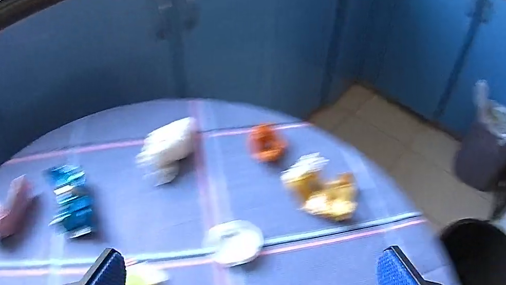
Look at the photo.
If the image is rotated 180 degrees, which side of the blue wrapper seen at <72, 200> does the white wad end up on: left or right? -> left
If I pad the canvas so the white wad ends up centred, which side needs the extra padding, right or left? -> left
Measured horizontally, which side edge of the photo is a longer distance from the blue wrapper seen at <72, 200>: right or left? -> right
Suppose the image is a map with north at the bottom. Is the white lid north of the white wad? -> yes
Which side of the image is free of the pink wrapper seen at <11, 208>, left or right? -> right
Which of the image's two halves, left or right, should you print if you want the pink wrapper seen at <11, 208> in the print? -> left
